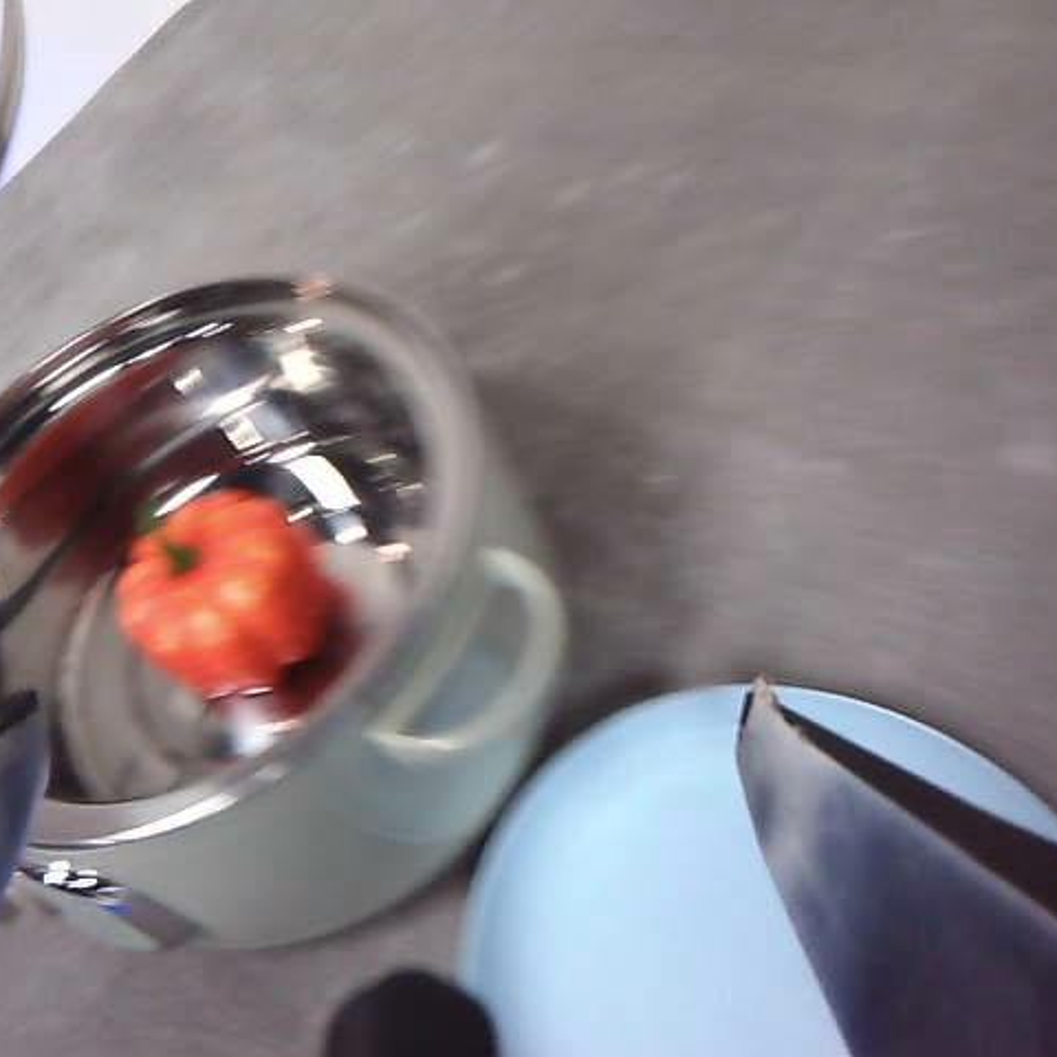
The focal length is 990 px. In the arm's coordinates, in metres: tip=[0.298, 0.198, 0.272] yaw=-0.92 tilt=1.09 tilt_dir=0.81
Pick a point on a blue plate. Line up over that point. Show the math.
Blue plate: at (630, 934)
Where the gripper would land: below the image
Error right in the image ≈ 0.010 m
Error up in the image ≈ 0.048 m
Image right, in the arm's axes = (cos(yaw), sin(yaw)) = (cos(-0.92), sin(-0.92)) = (0.606, -0.796)
Image up, in the arm's axes = (-sin(yaw), cos(yaw)) = (0.796, 0.606)
Move = error right × image right + error up × image up = 0.010 × (0.606, -0.796) + 0.048 × (0.796, 0.606) = (0.044, 0.021) m
Goal = tip + move = (0.298, 0.198) + (0.044, 0.021) = (0.342, 0.219) m
Length of the move = √(0.044² + 0.021²) = 0.049 m
Lined up already (within 0.02 m)? 0.049 ≥ 0.02, so no
